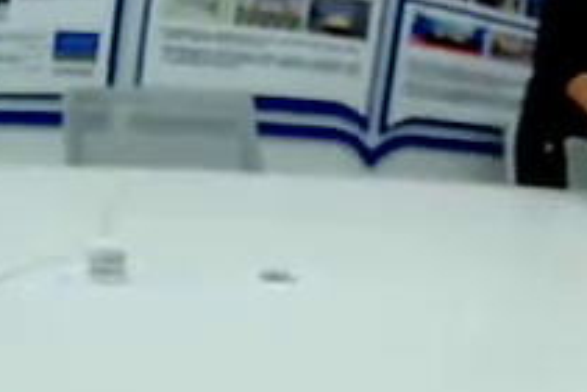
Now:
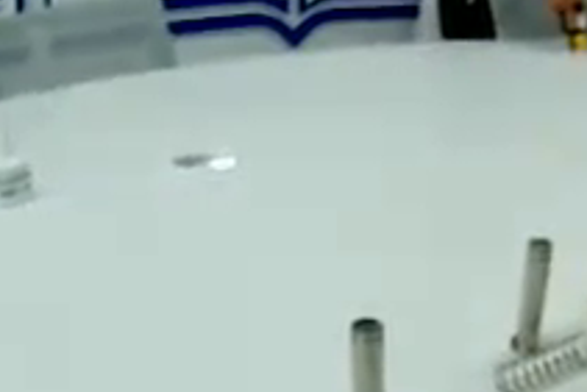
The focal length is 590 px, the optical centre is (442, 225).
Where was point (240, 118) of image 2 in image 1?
[324, 240]
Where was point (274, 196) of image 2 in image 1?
[357, 327]
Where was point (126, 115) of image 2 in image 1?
[213, 214]
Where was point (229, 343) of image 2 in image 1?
out of view
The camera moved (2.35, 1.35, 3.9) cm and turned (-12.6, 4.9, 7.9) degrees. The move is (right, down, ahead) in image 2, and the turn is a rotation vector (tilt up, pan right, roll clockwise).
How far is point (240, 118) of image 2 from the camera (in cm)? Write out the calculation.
Match in image 1: (324, 240)
Lens distortion: too large to triangulate
Depth ≈ 65.6 cm
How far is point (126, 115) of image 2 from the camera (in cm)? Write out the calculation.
Match in image 1: (213, 214)
Lens distortion: too large to triangulate
Depth ≈ 67.9 cm
